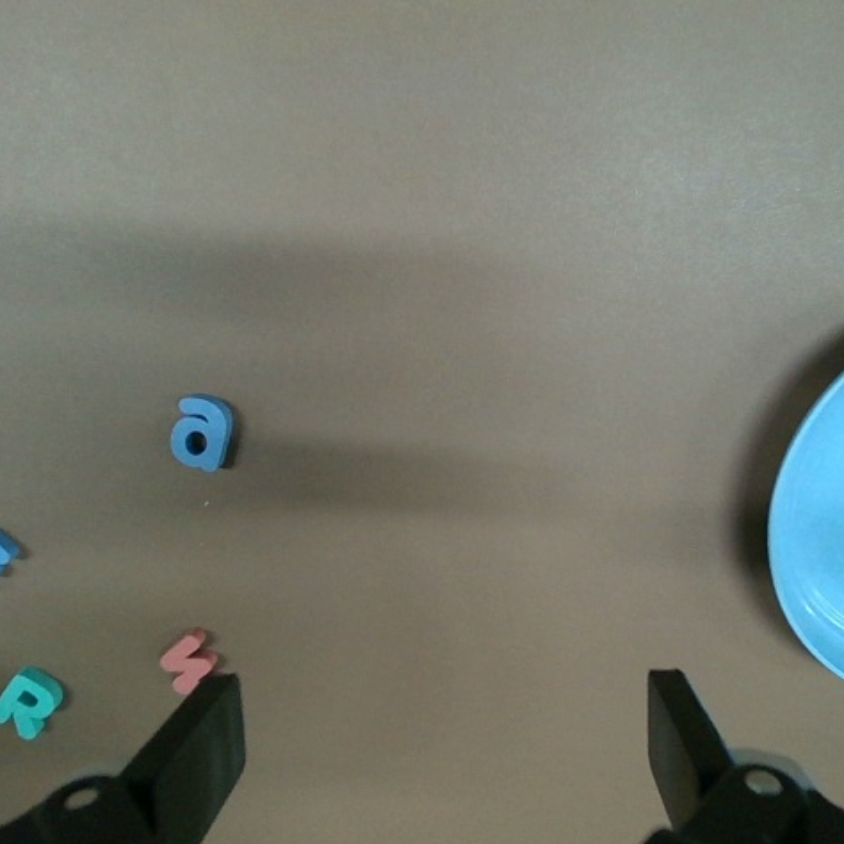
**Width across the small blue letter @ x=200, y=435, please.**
about 2.5cm

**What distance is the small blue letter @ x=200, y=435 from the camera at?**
about 31.7cm

